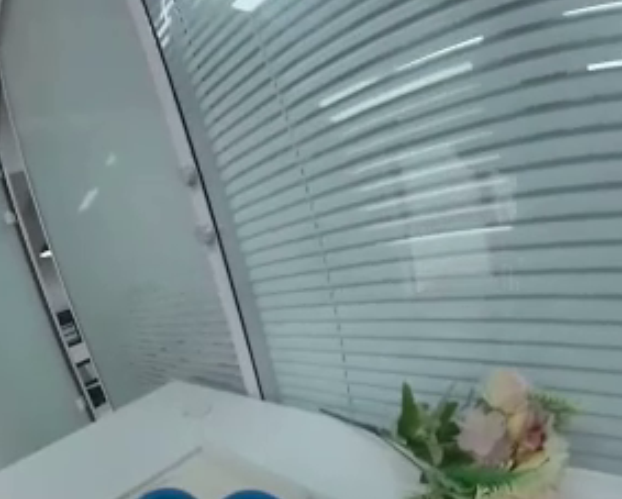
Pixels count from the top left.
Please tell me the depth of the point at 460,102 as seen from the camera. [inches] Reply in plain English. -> The camera sees the point at 460,102 at a depth of 12.5 inches.
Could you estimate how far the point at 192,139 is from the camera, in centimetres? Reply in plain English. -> Looking through the camera, the point at 192,139 is about 50.8 centimetres away.
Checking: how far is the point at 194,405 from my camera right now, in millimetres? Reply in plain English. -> The point at 194,405 lies at roughly 529 millimetres from the camera.
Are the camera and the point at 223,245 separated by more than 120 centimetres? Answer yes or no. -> no
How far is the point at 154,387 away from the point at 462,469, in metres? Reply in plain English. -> The point at 462,469 lies at a distance from the point at 154,387 of about 0.840 metres.
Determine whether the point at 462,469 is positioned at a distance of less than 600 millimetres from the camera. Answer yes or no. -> yes
